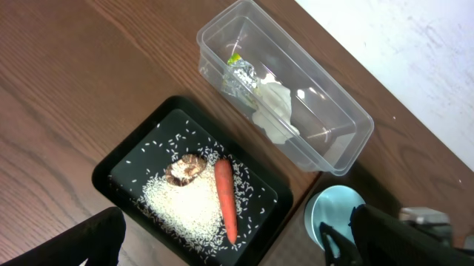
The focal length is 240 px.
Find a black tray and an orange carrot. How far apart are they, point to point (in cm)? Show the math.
Black tray: pixel (126, 165), depth ≈ 37.7 cm
Orange carrot: pixel (223, 170), depth ≈ 39.1 cm
Gap in the image plane ≈ 15.2 cm
Depth gap = 39.1 − 37.7 = 1.4 cm
Straight-line distance = √(gap in the image plane² + depth gap²) = √(15.2² + 1.4²) = 15.3 cm
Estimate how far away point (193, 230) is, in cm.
38.3
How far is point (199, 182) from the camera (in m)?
0.401
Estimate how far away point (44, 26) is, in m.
0.395
